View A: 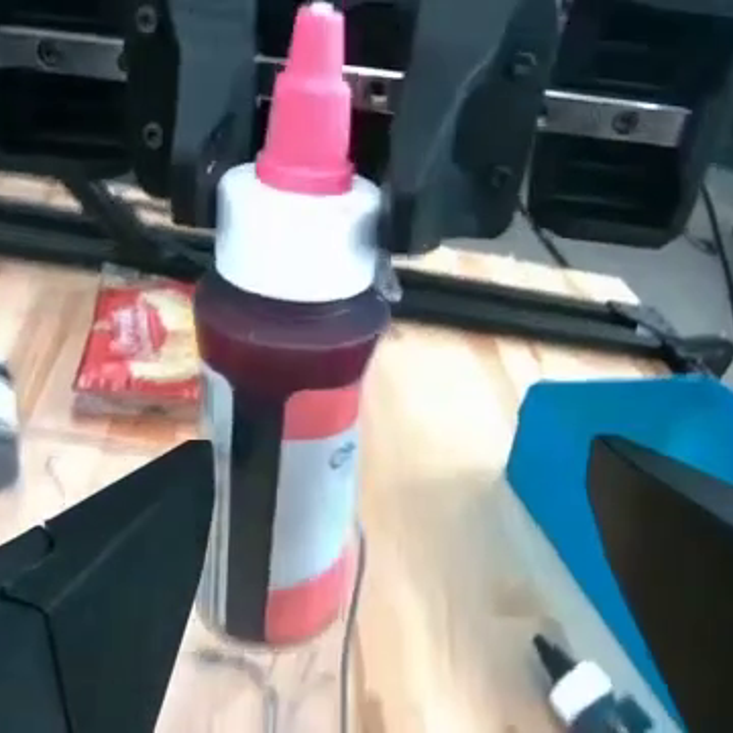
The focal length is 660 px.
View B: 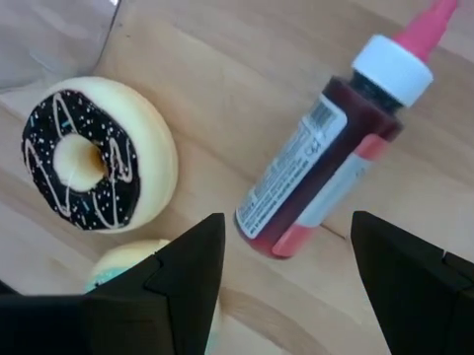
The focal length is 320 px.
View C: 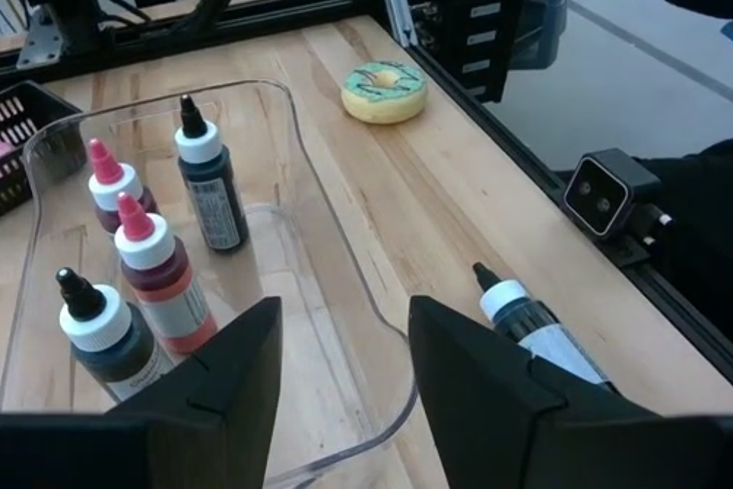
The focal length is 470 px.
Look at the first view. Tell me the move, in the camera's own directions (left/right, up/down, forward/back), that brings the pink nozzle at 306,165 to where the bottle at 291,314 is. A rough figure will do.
left by 0 centimeters / down by 2 centimeters / forward by 0 centimeters
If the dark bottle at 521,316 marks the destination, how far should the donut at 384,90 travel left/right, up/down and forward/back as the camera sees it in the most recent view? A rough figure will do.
right by 5 centimeters / down by 18 centimeters / back by 18 centimeters
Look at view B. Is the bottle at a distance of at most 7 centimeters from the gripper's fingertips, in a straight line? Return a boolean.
true
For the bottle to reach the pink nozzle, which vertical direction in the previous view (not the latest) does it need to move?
up
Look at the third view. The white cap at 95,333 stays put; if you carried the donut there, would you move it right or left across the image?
left
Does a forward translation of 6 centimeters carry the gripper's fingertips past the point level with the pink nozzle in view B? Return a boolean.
true
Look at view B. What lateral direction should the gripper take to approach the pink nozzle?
right
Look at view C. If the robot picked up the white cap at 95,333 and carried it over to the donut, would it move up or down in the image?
up
